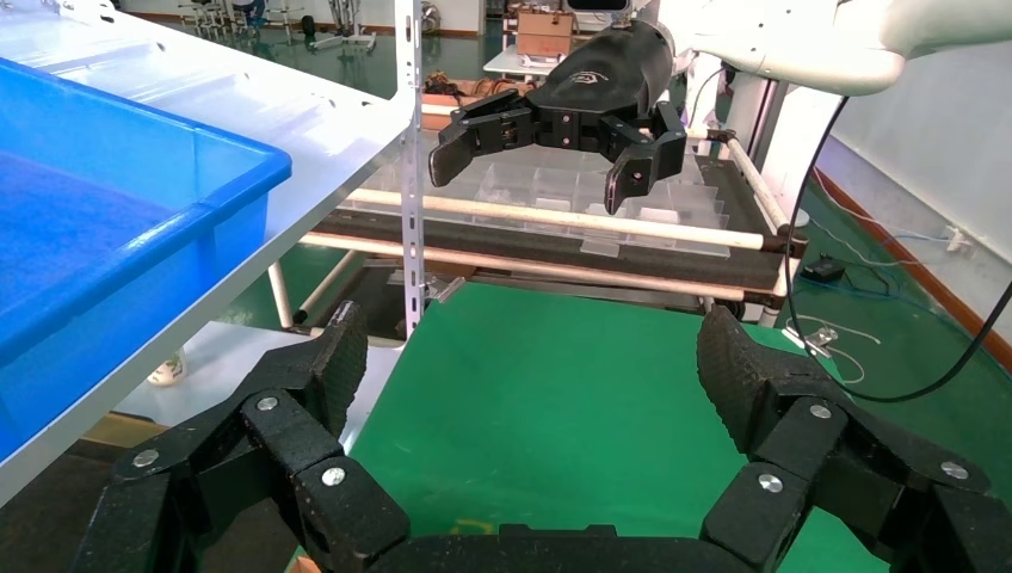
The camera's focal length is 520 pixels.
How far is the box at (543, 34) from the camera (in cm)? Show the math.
Physical size ≈ 27.3 cm
Opposite edges: (518, 34), (572, 34)
Size in the image = 572 - 518 = 54 px
Depth = focal length × physical size / size in the image = 520 × 27.3 / 54 = 262.9 cm
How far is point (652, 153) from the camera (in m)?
0.26
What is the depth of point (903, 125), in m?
2.14
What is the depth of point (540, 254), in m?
0.86
